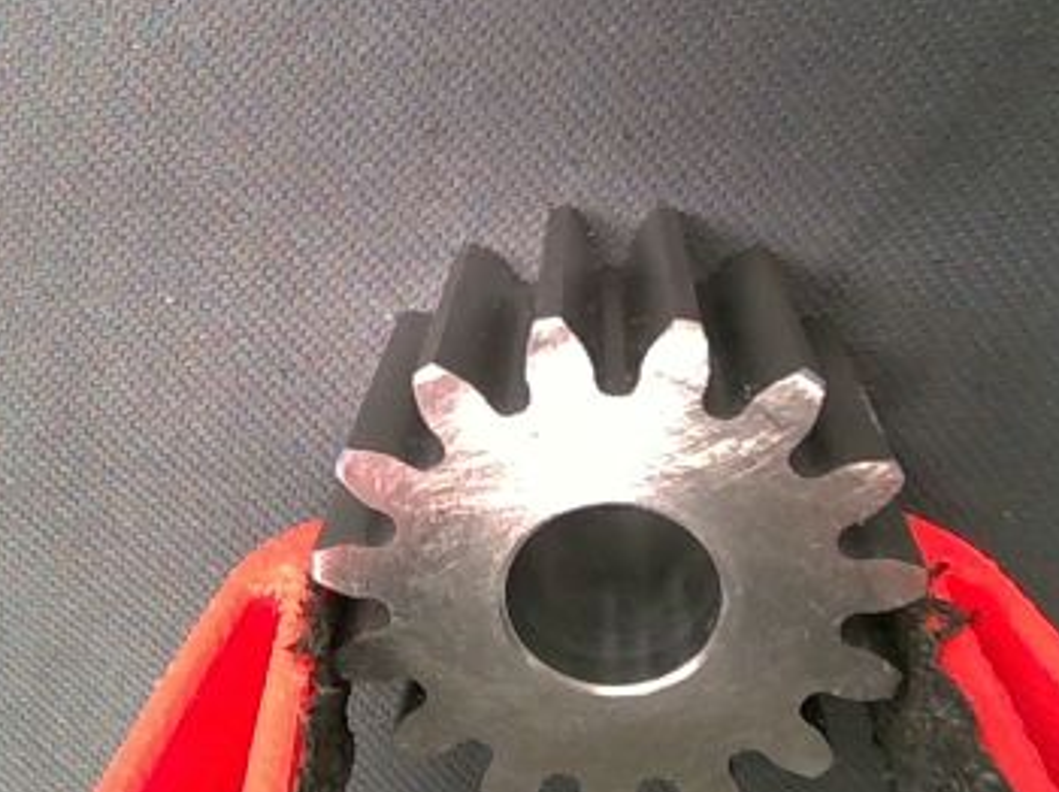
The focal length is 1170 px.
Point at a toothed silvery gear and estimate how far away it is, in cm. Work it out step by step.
Location: (606, 473)
Edges: (342, 662), (865, 401)
Size in pixels = √((865 - 342)² + (662 - 401)²) = 585 px
Real size ≈ 4.1 cm
Distance from the camera = focal length × real size / size in pixels = 1170 × 4.1 / 585 = 8.2 cm
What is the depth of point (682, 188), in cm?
9.4
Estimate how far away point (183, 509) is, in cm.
10.9
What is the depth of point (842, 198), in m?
0.093
